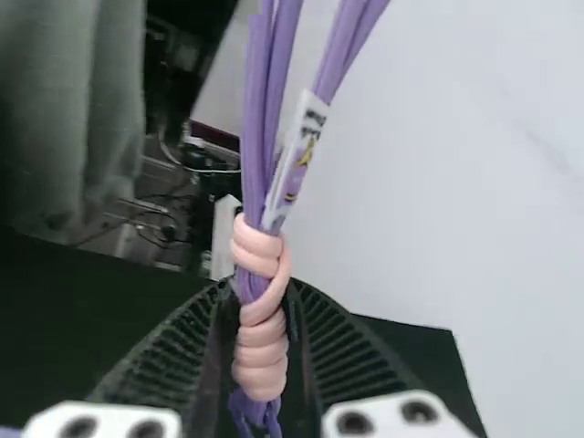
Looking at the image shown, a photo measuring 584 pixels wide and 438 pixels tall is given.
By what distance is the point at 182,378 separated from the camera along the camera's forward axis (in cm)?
8.3

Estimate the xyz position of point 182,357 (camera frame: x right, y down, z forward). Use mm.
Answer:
(-22, 30, 88)

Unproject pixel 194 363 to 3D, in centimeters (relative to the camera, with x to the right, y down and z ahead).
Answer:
(-1.9, 3.1, 8.7)

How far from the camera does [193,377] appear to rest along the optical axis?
0.084 meters

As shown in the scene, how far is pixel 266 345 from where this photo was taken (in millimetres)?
125

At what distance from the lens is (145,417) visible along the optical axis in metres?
0.071

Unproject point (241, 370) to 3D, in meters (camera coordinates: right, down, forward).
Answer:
(-0.014, 0.047, 0.126)

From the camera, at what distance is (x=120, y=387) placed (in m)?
0.080

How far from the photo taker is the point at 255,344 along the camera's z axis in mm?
124

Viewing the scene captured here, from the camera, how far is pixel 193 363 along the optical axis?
0.286ft

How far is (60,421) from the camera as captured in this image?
2.81 inches

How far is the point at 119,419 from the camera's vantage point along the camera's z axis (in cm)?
7.1
